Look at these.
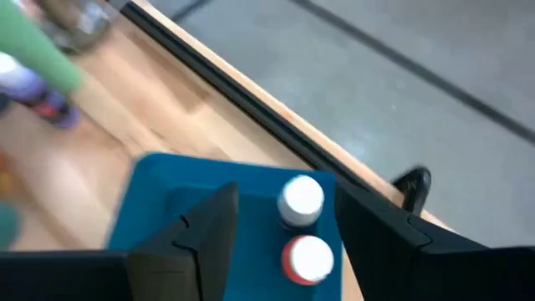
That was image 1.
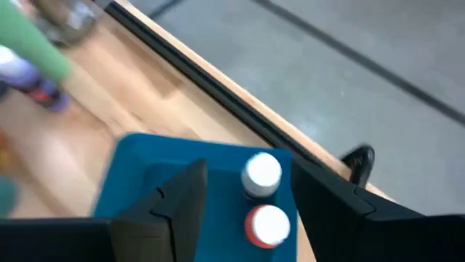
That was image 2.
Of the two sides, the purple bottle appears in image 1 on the left.
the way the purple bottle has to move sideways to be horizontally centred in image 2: right.
